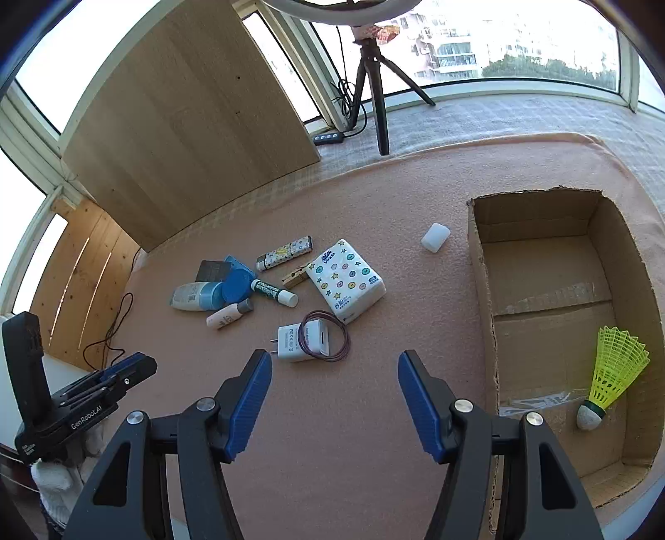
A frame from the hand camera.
Quick sanity check: the point at (316, 241) more than 60 cm out from the camera? Return a boolean.

false

Quick sanity check: the point at (383, 212) more than 20 cm out from the camera? Return a boolean.

true

Quick sanity check: the point at (344, 435) more than 9 cm out from the camera? Return a boolean.

true

Quick sanity check: the point at (515, 142) more than 10 cm out from the camera? Return a boolean.

true

Quick sanity check: the point at (241, 273) more than 60 cm out from the camera? Return a boolean.

false

Quick sanity check: the point at (528, 357) more than 40 cm out from the camera? Return a boolean.

false

